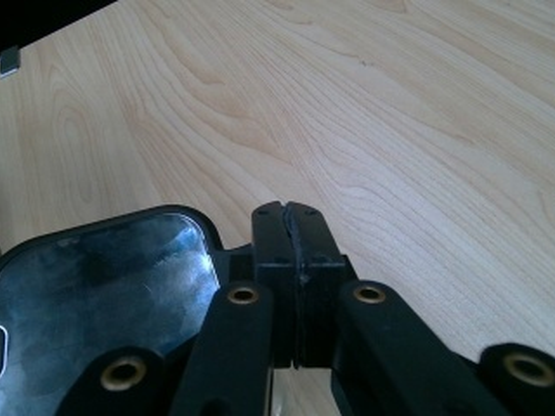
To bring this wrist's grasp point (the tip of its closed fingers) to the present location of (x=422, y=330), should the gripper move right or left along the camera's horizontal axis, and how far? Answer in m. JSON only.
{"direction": "right", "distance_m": 0.022}

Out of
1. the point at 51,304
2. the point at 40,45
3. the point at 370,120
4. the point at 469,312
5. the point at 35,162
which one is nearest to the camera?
the point at 51,304

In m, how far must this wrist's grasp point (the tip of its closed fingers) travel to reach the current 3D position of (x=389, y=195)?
0.130

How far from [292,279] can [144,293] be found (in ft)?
0.129

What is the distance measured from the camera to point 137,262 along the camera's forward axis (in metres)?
0.096

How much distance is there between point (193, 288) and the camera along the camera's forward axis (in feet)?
0.307

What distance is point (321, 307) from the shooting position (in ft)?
0.258

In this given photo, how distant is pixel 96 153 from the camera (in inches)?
11.32

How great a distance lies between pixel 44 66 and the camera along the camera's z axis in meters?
0.370

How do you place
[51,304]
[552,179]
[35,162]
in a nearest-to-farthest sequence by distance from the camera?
[51,304] → [552,179] → [35,162]

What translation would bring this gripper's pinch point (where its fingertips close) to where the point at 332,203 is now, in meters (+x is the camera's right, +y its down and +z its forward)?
(0.031, -0.009, 0.115)

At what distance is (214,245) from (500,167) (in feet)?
0.626

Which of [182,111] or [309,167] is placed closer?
[309,167]

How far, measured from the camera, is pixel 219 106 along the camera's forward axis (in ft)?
0.959

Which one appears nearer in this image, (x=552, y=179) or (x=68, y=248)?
(x=68, y=248)

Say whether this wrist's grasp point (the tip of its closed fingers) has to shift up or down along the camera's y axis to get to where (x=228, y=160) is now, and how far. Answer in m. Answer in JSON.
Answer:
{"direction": "up", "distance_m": 0.040}

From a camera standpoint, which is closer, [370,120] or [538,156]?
[538,156]

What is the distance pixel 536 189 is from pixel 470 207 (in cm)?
3.6

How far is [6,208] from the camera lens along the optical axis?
0.272 meters

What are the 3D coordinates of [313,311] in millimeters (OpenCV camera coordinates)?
(7, 21, 79)

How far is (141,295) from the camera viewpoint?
92 mm

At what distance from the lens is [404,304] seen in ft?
0.226

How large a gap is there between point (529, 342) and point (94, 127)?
322 millimetres

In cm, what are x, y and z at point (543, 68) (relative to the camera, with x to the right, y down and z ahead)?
(17.4, -9.2, 25.8)

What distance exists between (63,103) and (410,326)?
364 millimetres

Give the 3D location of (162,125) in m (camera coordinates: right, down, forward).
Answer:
(-0.091, -0.065, 0.292)

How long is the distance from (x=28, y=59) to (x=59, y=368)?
0.419 metres
